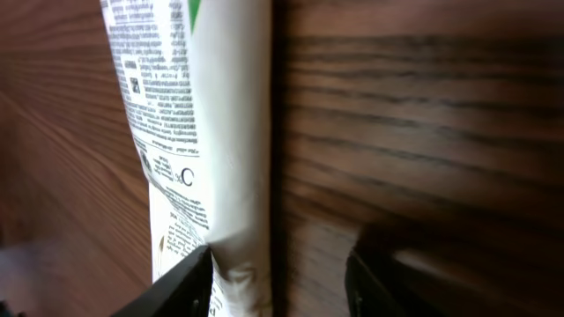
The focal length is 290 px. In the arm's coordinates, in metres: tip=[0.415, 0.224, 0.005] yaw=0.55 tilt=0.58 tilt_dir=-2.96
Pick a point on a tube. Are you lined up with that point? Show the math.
Tube: pixel (190, 44)
Going straight down, the gripper lands at: (298, 243)
Gap right in the image ≈ -0.019 m
Gap up in the image ≈ 0.067 m
Image right, in the arm's axes = (cos(yaw), sin(yaw)) = (cos(0.55), sin(0.55)) = (0.853, 0.523)
Image up, in the arm's axes = (-sin(yaw), cos(yaw)) = (-0.523, 0.853)
Move = gap right × image right + gap up × image up = -0.019 × (0.853, 0.523) + 0.067 × (-0.523, 0.853) = (-0.051, 0.047) m
Goal = tip + move = (0.415, 0.224) + (-0.051, 0.047) = (0.364, 0.271) m
Length of the move = √((-0.051)² + 0.047²) = 0.069 m
Lined up (within 0.02 m)? 0.069 ≥ 0.02, so no
